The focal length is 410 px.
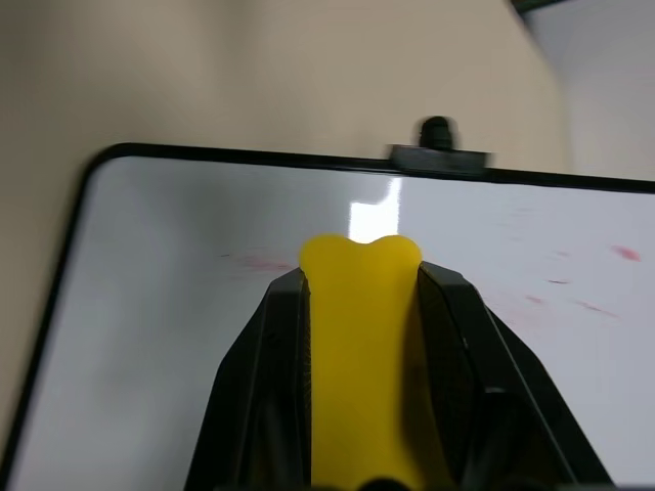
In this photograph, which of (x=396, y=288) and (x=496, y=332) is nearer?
(x=496, y=332)

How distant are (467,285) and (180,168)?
0.289ft

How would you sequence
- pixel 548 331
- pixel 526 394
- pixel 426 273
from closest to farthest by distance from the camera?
pixel 526 394, pixel 426 273, pixel 548 331

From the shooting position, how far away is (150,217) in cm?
11.6

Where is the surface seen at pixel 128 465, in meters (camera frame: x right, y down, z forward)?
(-0.048, 0.055, 0.099)

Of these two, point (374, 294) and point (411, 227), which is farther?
point (411, 227)

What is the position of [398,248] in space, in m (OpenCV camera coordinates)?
(0.018, 0.001, 0.098)

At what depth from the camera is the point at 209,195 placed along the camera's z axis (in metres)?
0.120

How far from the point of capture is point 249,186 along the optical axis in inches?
4.80

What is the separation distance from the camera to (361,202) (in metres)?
0.124

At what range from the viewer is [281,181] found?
0.123 metres

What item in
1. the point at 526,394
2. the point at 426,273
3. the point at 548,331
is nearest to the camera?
the point at 526,394

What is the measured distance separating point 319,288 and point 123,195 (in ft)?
0.220

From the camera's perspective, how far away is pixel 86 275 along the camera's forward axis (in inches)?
4.33

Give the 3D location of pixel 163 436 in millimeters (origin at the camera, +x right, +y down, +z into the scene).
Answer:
(-40, 48, 101)

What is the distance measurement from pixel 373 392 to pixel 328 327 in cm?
1.7

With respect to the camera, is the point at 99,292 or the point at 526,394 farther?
the point at 99,292

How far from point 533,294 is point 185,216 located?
10.6 centimetres

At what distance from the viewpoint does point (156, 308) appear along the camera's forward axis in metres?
0.109

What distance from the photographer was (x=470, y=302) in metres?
0.077

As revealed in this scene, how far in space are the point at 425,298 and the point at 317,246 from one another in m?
0.028

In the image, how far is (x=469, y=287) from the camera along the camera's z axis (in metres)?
0.082

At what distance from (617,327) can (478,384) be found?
0.280 ft
